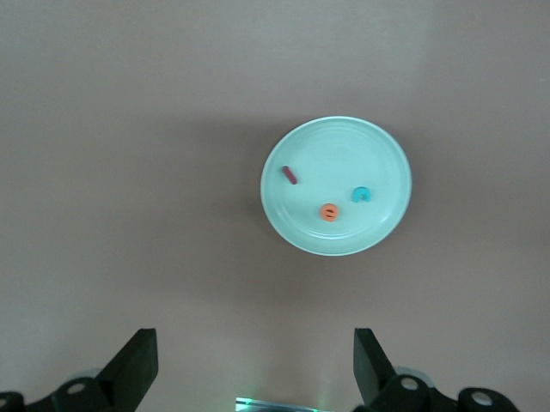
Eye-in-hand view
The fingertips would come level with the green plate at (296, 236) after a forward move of 32.1 cm.
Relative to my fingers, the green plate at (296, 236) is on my right.
